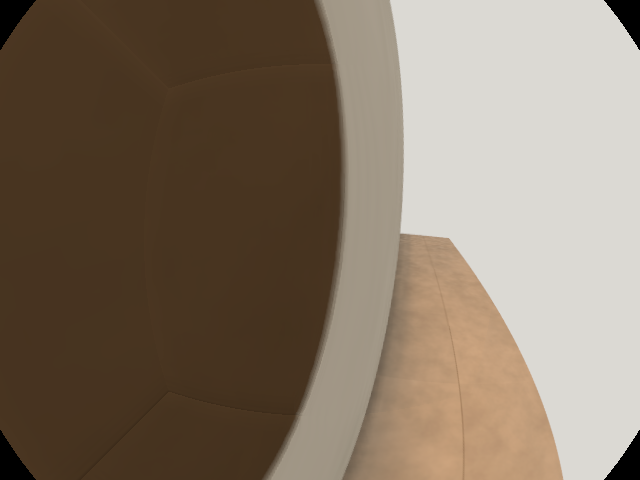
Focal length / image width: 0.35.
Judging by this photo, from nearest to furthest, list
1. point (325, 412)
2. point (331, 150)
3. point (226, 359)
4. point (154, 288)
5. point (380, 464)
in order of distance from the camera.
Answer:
point (325, 412), point (154, 288), point (226, 359), point (331, 150), point (380, 464)

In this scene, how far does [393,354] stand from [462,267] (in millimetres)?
1359

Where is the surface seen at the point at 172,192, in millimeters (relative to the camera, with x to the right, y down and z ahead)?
(-61, -20, 77)

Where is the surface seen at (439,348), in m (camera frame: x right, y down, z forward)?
(0.540, 0.491, 0.832)

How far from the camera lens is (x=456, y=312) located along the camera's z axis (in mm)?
1091

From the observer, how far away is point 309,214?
21.1 centimetres

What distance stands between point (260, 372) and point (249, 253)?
0.316 feet

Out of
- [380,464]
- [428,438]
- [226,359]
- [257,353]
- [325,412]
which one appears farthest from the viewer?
[428,438]

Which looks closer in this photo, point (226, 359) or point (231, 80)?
point (231, 80)

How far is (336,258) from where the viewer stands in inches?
12.38

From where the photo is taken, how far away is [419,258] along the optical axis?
2.009m

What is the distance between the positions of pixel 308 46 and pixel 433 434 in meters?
0.906

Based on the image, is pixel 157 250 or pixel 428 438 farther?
pixel 428 438

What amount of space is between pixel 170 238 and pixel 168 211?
0.037 feet

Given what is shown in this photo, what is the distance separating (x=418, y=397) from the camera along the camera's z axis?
597 mm

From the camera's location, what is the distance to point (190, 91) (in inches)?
2.85

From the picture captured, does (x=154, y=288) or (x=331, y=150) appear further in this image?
(x=331, y=150)

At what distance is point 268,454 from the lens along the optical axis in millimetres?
159

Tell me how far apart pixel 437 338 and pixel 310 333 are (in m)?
0.945

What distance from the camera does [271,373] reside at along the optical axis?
165 millimetres

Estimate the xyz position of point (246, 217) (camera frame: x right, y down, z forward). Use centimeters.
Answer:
(-4.3, -1.3, 12.6)

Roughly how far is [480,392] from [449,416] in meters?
0.180

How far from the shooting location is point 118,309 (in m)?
0.055
